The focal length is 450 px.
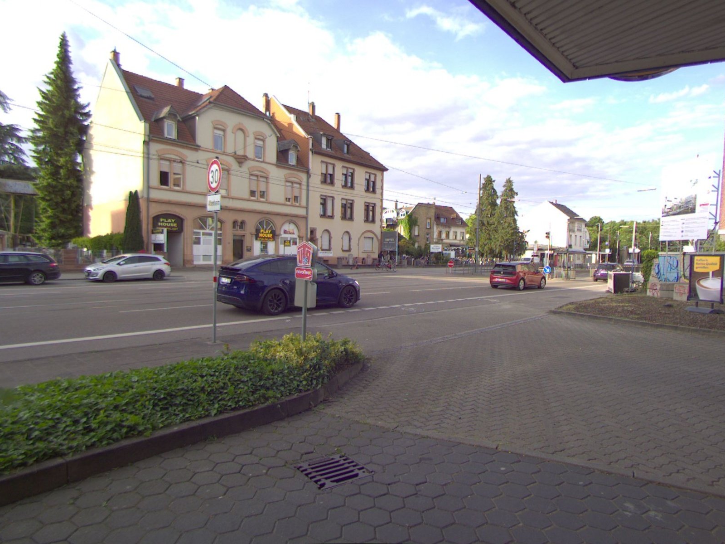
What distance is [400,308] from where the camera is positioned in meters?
14.6

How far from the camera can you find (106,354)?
278 inches

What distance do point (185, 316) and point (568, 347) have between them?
29.7ft

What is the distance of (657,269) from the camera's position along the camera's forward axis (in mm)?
21321

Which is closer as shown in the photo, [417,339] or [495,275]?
[417,339]

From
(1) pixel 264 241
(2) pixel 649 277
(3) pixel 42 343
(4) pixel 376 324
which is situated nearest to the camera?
(3) pixel 42 343

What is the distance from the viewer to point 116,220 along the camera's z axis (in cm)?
3537

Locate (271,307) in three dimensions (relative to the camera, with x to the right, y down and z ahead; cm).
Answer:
(-276, 103, 1351)

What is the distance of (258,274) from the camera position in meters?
12.4

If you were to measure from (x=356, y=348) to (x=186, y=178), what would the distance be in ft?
102

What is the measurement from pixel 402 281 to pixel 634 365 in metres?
19.8

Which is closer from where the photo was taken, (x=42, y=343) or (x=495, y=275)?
(x=42, y=343)

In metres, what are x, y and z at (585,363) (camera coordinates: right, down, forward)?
(3.45, 1.36, 6.88)

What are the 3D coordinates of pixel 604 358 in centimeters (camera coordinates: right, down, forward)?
(388, 134, 713)

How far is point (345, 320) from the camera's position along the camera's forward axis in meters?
11.7

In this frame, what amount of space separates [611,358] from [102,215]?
4009 cm

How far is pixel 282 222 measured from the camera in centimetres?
4280

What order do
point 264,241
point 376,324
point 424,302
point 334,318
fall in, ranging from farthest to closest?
point 264,241 > point 424,302 > point 334,318 > point 376,324

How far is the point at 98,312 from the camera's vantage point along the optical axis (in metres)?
11.4

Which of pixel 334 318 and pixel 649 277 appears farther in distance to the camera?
pixel 649 277

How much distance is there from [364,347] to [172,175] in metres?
32.2

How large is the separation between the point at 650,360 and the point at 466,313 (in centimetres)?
650

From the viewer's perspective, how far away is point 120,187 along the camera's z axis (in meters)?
34.6
